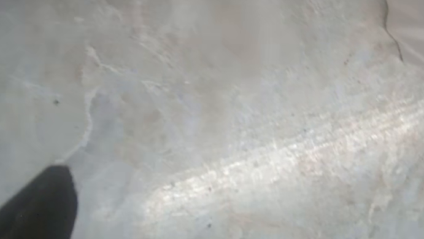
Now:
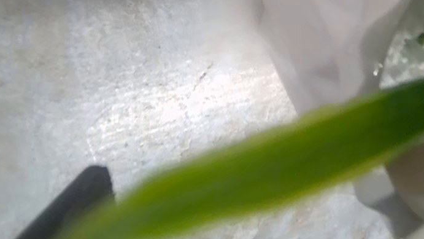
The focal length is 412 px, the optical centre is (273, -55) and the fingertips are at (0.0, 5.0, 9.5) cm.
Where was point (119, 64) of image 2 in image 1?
[289, 52]
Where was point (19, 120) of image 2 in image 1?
[222, 93]
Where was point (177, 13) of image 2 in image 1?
[327, 13]
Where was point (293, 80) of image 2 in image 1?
out of view
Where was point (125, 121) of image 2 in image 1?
[292, 96]
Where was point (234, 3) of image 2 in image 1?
[366, 6]
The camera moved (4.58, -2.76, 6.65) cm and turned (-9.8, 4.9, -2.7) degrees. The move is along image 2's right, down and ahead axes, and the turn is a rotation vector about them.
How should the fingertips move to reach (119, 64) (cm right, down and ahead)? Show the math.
Same point in image 1: (289, 52)
Lens distortion: small
Without the rotation = (289, 52) rotated by (9.8, -4.9, 2.7) degrees = (250, -21)
Shift in x = 250 - 119 = 131 px
Pixels from centre = 250 - 273 = -23 px
Depth = (focal length × move right - pixels from centre × move ahead) / shift = (412 × 4.58 - (-23) × 6.65) / 131 = (1886.96 - (-152.95)) / 131 = 2039.91 / 131 = 15.6 cm
Right of the camera ≈ -5.8 cm
Down from the camera ≈ 4.2 cm
Offset = (right, down, depth) - fingertips = (-5.8, 4.2, 15.6) - (0.0, 5.0, 9.5) = (-5.8, -0.8, 6.1) cm
Is that point where the fingertips would close? no
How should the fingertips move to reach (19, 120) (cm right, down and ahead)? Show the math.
Same point in image 1: (222, 93)
Lens distortion: small
Without the rotation = (222, 93) rotated by (9.8, -4.9, 2.7) degrees = (184, 16)
Shift in x = 184 - 19 = 165 px
Pixels from centre = 184 - 273 = -89 px
Depth = (focal length × move right - pixels from centre × move ahead) / shift = (412 × 4.58 - (-89) × 6.65) / 165 = (1886.96 - (-591.85)) / 165 = 2478.81 / 165 = 15.0 cm
Right of the camera ≈ -9.2 cm
Down from the camera ≈ 5.9 cm
Offset = (right, down, depth) - fingertips = (-9.2, 5.9, 15.0) - (0.0, 5.0, 9.5) = (-9.2, 0.9, 5.5) cm
Is that point where the fingertips would close? no
